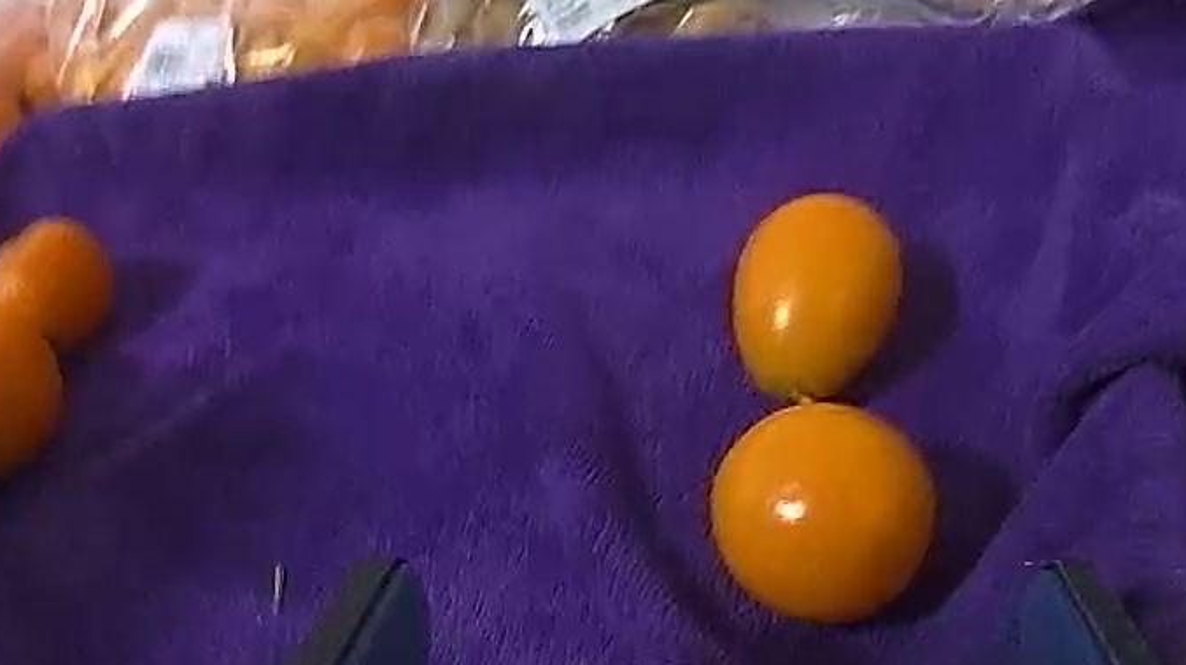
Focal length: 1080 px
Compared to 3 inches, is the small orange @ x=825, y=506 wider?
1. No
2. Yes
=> 1.
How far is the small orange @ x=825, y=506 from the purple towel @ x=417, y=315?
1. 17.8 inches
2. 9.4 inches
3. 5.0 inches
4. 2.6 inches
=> 3.
